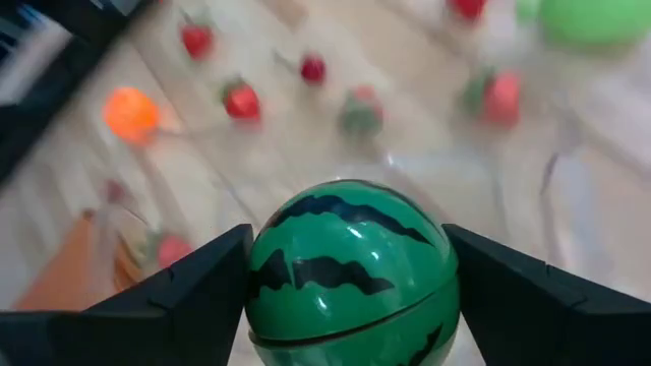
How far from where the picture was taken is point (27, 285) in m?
0.400

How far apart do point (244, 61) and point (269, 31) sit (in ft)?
0.128

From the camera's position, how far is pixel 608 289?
65 millimetres

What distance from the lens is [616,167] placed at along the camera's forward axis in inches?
7.80

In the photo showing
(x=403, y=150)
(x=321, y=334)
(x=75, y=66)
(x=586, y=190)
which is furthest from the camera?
(x=75, y=66)

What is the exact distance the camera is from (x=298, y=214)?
88 mm

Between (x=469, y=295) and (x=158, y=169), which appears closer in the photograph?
(x=469, y=295)

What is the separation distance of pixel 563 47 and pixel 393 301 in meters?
0.239

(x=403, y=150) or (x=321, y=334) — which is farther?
(x=403, y=150)

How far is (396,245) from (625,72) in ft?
0.750

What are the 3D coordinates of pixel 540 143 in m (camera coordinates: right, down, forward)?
(0.142, -0.026, 0.217)

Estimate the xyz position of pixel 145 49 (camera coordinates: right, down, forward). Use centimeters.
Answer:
(-22.0, -16.5, 40.6)

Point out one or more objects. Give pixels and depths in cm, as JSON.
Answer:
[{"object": "watermelon", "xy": [350, 275], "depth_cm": 7.6}, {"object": "blurred orange fruit", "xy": [131, 112], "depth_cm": 33.8}]

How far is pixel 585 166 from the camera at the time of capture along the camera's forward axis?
20.4cm

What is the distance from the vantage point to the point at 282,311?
0.079 metres

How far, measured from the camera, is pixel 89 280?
1.116 ft

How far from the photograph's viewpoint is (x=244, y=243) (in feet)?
0.305

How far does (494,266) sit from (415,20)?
24.7 centimetres
